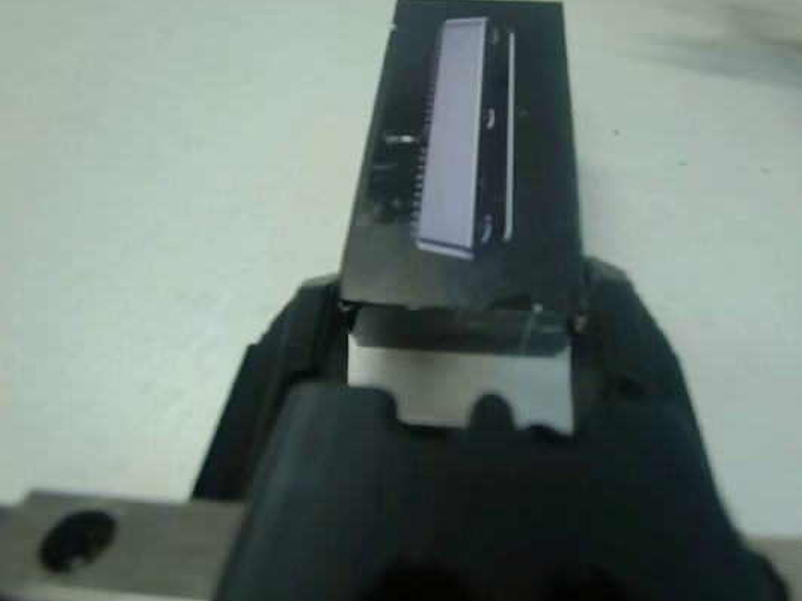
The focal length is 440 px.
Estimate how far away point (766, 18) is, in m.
0.257
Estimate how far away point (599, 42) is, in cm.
23.0
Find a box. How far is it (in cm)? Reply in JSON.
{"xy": [463, 256], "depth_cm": 9.7}
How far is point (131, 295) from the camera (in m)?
0.140
